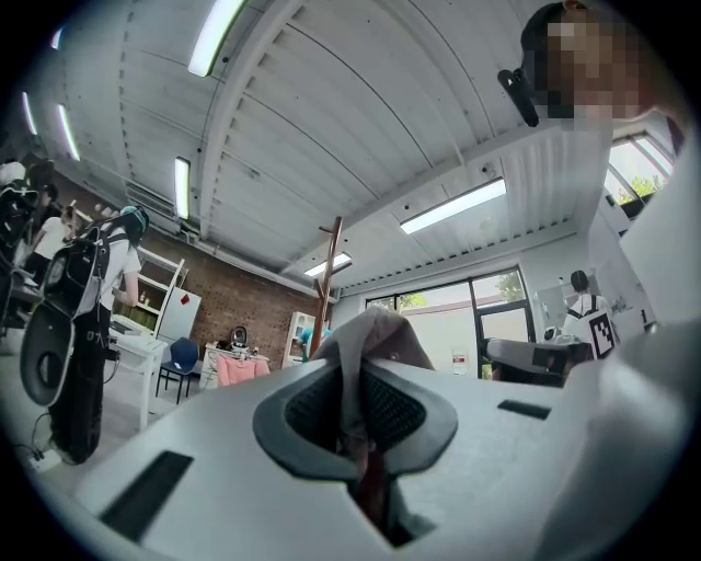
I'd like the distance from the camera to the coat rack at column 329, row 273. I need it in metres.
0.66 m
If I'm looking through this camera, how far away is pixel column 311, row 203, in metres?
2.13 m
depth from camera for pixel column 369, row 288
I need it in metres.
4.22 m
What depth does the camera see pixel column 232, row 173 at, in metres?
1.65 m
quick check: pixel column 457, row 368 or pixel column 425, row 335 closer to cam?
Pixel column 457, row 368
Is pixel column 234, row 179 nearer the camera than pixel column 418, row 281, or is it the reverse?
Pixel column 234, row 179
How far apart are pixel column 232, row 173 and the coat rack at column 329, row 273 in real space, point to point, in metres?
2.21 m
